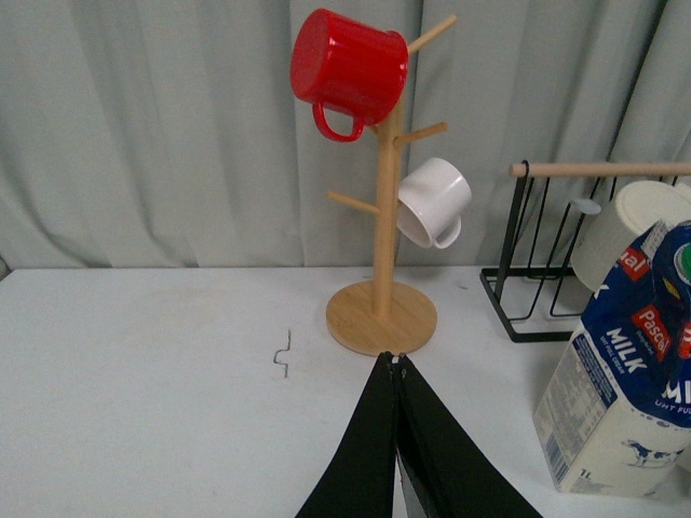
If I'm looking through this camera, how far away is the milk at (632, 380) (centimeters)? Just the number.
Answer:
25.5
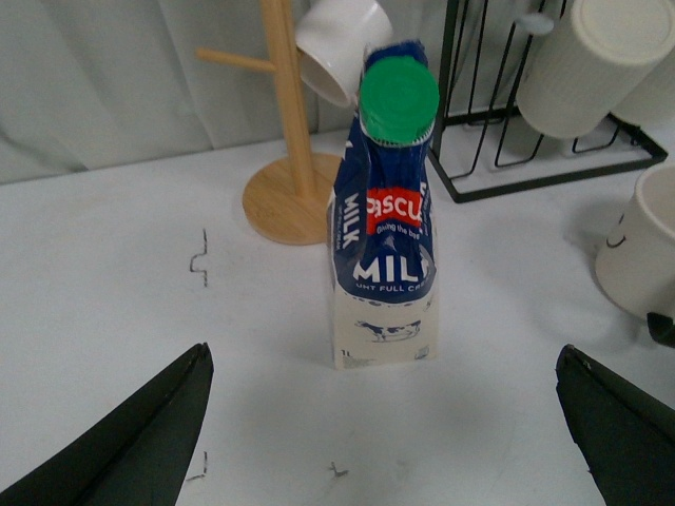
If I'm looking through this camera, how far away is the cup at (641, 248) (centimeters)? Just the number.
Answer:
27.8
